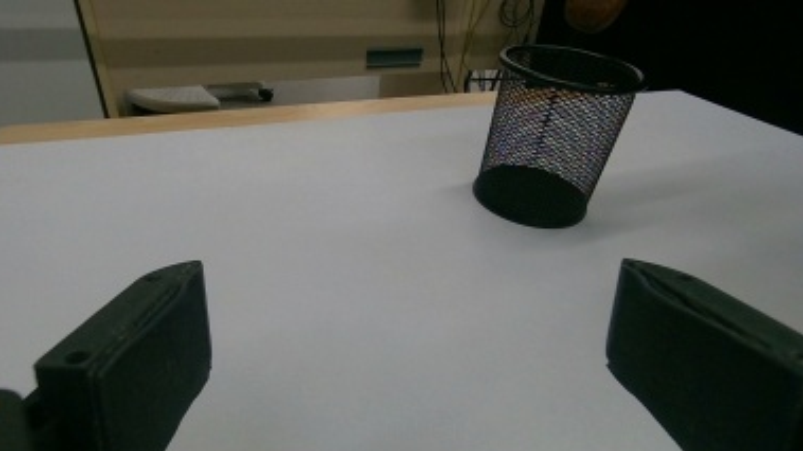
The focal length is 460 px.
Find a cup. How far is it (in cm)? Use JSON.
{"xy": [568, 87], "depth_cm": 26.0}
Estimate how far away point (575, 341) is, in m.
0.229
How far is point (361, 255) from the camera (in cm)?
27.4
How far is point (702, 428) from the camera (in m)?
0.072
